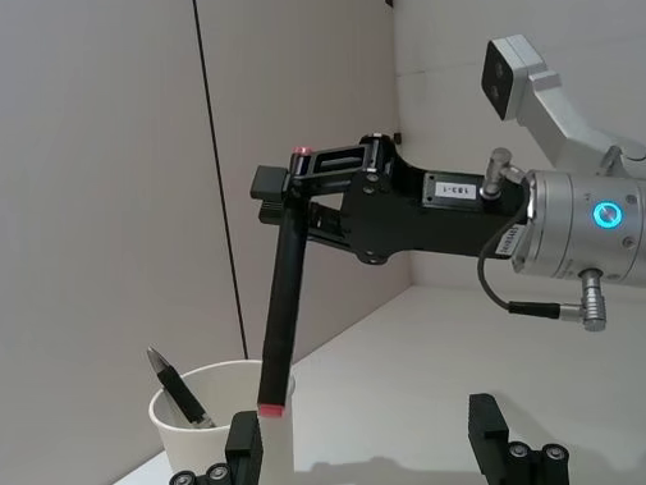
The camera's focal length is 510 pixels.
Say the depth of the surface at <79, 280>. 39.6 cm.
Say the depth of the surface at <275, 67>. 57.9 cm.
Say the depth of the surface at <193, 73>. 48.3 cm.
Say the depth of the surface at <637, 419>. 43.0 cm.
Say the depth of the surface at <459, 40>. 74.7 cm.
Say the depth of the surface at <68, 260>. 38.8 cm.
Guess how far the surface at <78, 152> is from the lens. 39.3 cm.
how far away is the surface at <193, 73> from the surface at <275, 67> 12.4 cm.
